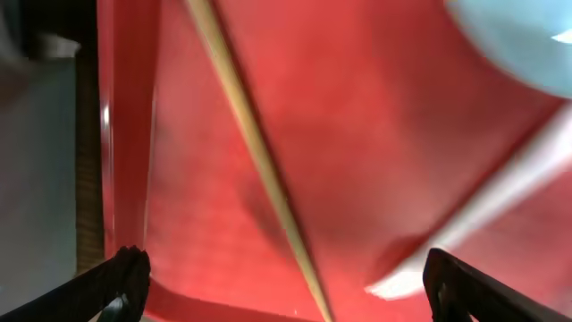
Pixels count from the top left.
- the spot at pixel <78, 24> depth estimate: 0.103 m.
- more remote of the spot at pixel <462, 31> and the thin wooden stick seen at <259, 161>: The thin wooden stick seen at <259, 161>.
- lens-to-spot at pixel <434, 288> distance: 0.089 m.
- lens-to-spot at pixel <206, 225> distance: 0.165 m.
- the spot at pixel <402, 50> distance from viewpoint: 0.116 m.
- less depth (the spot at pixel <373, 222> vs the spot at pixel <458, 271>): The spot at pixel <458, 271>.
